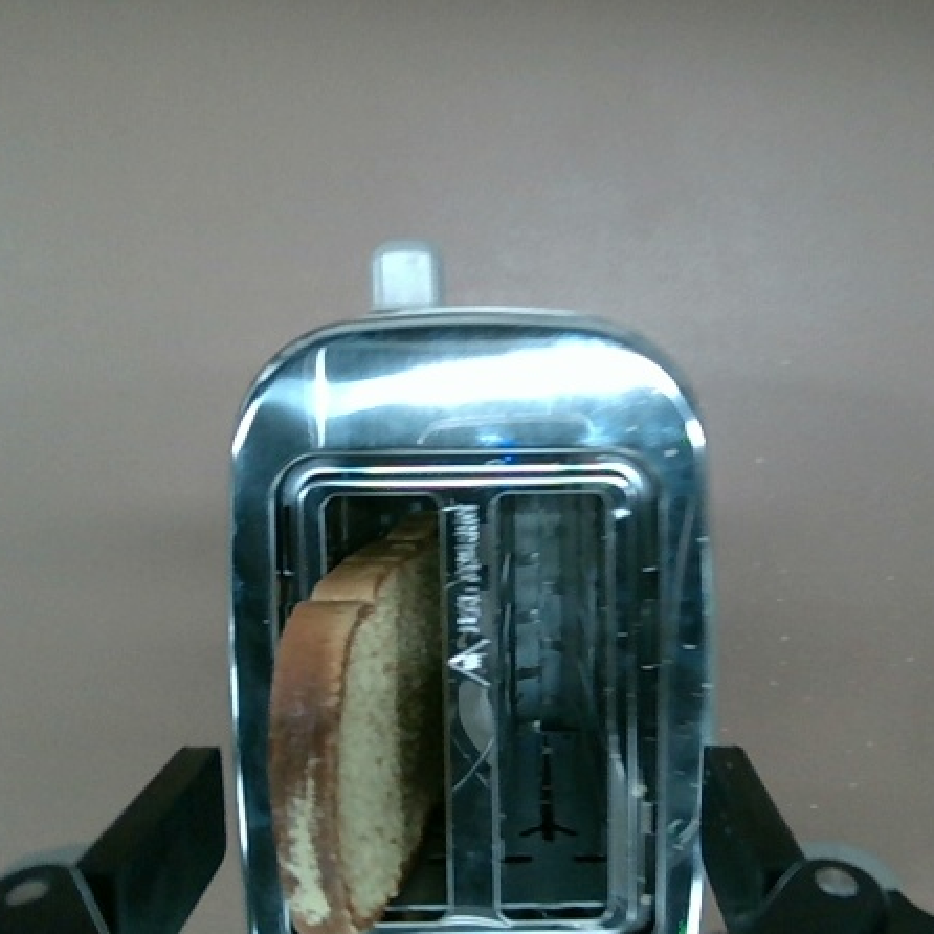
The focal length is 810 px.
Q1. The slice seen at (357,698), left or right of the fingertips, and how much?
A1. 34 millimetres left or so.

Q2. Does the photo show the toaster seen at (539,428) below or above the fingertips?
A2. In the photo, the toaster seen at (539,428) is above the fingertips.

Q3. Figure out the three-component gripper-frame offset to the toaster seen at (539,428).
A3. Should be 17 millimetres right, 64 millimetres up and 89 millimetres forward.

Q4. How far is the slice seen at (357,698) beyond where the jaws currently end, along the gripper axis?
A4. 60 millimetres more.

